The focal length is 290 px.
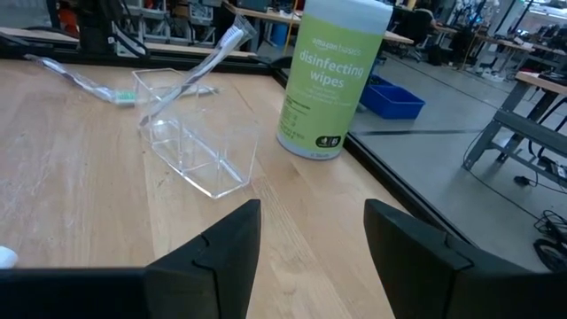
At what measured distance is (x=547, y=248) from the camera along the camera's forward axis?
5.770 ft

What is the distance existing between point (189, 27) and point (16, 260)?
217.5cm

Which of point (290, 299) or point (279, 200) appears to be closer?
point (290, 299)

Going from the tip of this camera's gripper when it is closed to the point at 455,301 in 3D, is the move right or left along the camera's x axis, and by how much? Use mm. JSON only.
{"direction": "right", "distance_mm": 24}

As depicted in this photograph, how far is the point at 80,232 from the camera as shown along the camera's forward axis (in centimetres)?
24.3

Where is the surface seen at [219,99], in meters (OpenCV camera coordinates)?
(-0.121, -0.113, 0.528)

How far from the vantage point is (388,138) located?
2.68 m

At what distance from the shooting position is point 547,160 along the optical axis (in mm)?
2276

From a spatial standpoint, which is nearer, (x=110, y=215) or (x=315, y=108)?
(x=110, y=215)

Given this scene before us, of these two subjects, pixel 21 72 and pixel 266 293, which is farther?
pixel 21 72

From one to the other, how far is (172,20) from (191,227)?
2152mm

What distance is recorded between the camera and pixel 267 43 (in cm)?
359.4

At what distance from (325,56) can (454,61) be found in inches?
244.79

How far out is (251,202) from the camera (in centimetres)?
10.1

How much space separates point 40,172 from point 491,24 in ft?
21.29

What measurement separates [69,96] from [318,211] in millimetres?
405

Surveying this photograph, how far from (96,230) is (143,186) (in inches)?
2.65

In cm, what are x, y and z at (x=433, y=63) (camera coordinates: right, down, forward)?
(293.8, -192.2, 558.9)

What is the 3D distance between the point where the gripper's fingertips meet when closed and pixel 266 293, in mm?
156

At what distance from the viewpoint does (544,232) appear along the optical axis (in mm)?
1915

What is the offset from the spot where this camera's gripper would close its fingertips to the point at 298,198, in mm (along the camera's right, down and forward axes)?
(6, 26, 234)

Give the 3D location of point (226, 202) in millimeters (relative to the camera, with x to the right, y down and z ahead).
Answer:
(-64, 45, 312)

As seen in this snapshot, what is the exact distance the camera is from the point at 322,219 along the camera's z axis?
321 mm

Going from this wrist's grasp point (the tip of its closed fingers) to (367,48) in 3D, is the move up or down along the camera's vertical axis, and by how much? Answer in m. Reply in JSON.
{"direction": "up", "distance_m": 0.151}

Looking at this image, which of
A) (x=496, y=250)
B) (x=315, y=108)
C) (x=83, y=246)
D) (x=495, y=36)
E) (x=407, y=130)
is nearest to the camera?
(x=83, y=246)

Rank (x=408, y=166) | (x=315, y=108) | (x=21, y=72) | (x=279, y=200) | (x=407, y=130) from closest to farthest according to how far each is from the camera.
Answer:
(x=279, y=200), (x=315, y=108), (x=21, y=72), (x=408, y=166), (x=407, y=130)

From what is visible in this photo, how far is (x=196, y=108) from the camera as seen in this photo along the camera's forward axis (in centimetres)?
47.9
